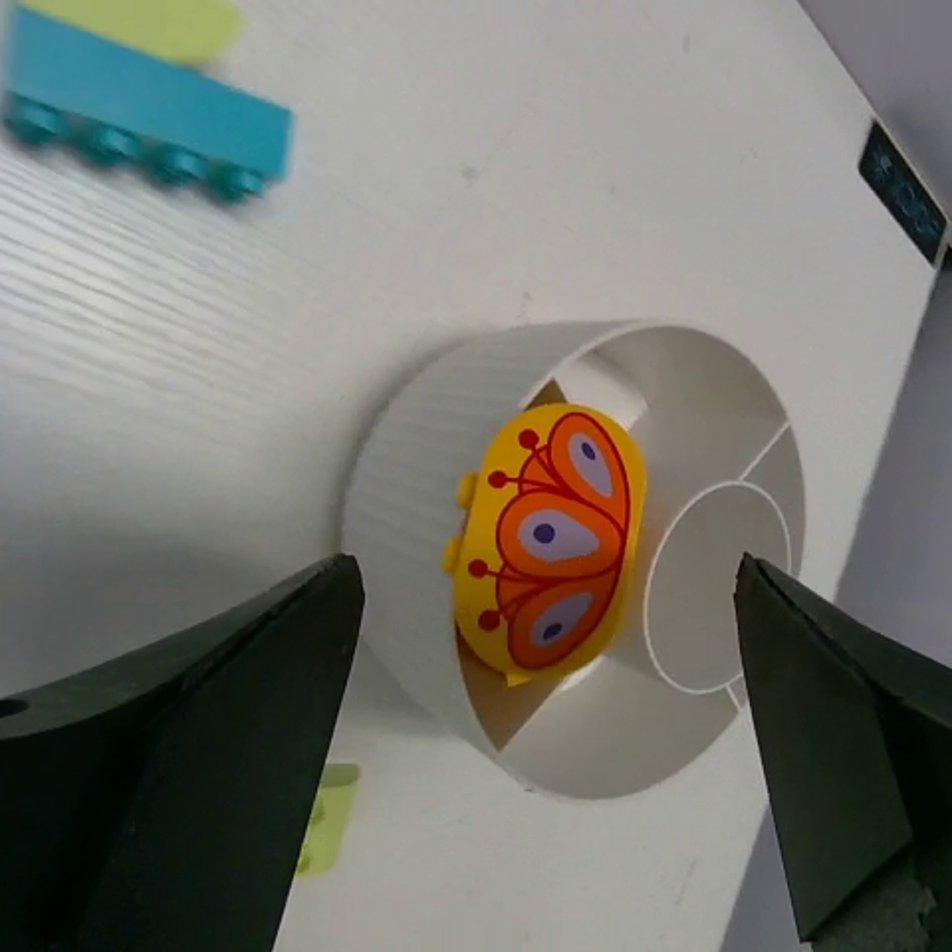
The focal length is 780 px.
Question: the depth at the black label?
Answer: 44.9 cm.

Question: What is the distance between the camera and the round white divided bowl seen at column 607, row 732?
Answer: 26.8 cm.

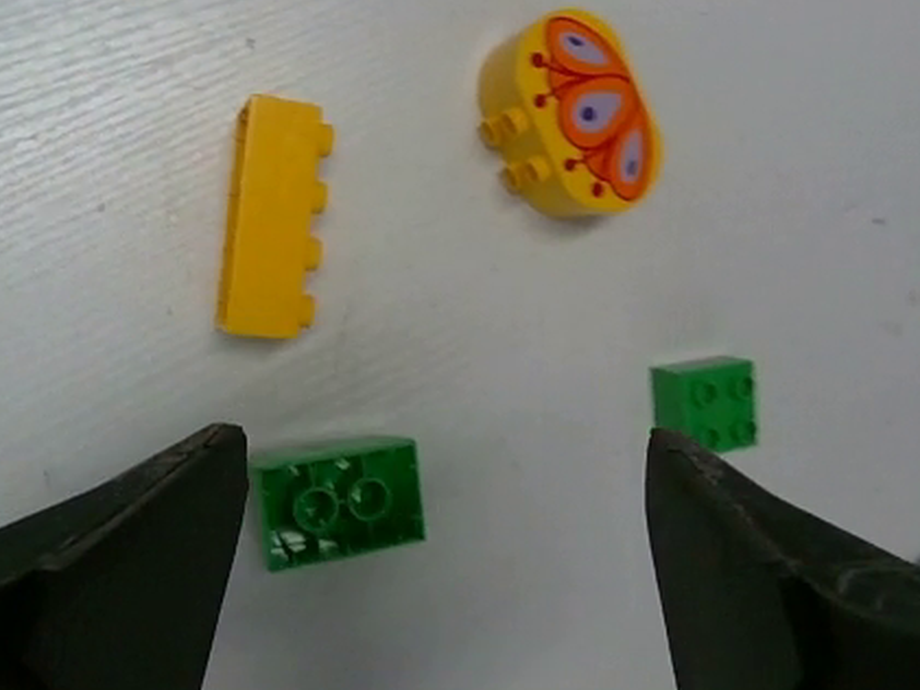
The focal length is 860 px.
Question: the depth at the green brick seen at column 337, row 501?
Answer: 25.2 cm.

